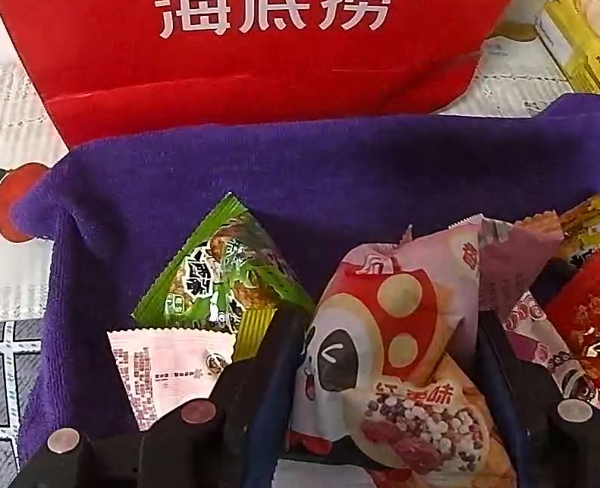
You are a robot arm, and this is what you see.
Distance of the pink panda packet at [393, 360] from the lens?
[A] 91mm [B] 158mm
[A]
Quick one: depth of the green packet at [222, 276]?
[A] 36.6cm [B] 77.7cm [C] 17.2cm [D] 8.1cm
[C]
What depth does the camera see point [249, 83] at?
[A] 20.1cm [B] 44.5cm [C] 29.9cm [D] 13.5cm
[A]
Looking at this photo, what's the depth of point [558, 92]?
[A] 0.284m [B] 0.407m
[A]
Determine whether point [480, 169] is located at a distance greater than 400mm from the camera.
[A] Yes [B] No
[B]
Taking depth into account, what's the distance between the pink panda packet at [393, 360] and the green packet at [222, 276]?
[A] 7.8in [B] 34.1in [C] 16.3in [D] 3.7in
[D]
